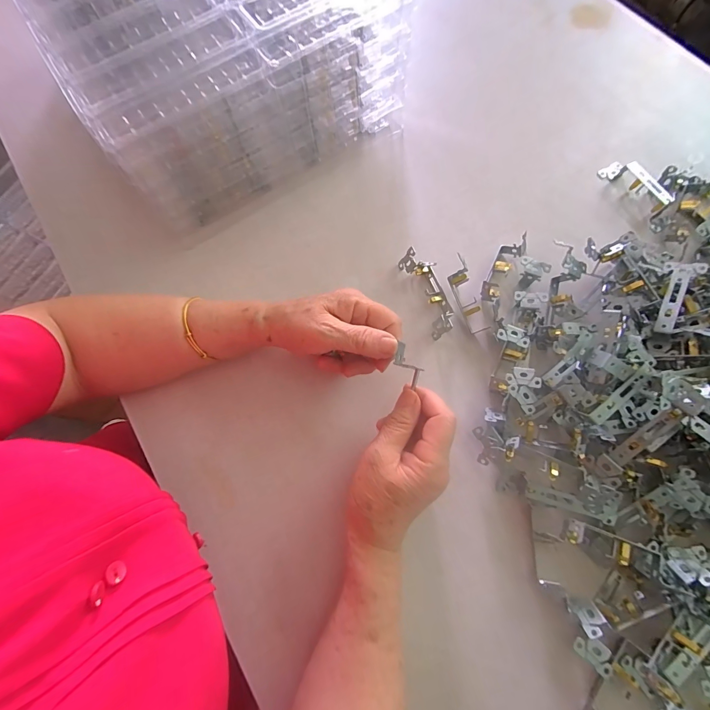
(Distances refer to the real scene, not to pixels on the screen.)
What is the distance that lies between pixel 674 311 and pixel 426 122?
38.5 centimetres

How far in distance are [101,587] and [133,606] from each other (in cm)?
2.1

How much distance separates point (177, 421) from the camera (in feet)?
1.187

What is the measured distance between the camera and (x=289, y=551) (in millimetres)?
326

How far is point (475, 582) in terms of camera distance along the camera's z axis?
0.309m

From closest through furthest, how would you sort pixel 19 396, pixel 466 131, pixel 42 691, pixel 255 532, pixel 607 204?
pixel 42 691, pixel 19 396, pixel 255 532, pixel 607 204, pixel 466 131

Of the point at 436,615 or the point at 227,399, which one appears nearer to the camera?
the point at 436,615

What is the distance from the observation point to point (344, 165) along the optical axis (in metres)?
0.454

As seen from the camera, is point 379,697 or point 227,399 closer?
point 379,697

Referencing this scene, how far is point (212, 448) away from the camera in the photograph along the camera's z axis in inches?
14.03

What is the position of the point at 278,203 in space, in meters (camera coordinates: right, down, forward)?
(-0.100, -0.199, 0.445)

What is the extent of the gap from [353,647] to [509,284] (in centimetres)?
37.7

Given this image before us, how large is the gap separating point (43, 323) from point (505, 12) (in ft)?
2.517

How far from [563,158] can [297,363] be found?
442 mm

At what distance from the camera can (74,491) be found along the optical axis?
0.213 m

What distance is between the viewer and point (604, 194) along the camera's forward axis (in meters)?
0.433

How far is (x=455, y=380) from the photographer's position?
36.8cm

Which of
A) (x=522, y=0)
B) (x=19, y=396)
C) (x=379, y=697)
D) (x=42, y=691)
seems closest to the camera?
(x=42, y=691)

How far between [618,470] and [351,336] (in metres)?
0.265

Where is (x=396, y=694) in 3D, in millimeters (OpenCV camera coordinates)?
(31, 251, 251)

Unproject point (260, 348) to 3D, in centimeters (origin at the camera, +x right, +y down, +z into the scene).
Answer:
(-10.1, -0.7, 36.5)

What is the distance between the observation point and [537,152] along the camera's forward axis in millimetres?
454

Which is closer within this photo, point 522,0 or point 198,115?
point 198,115
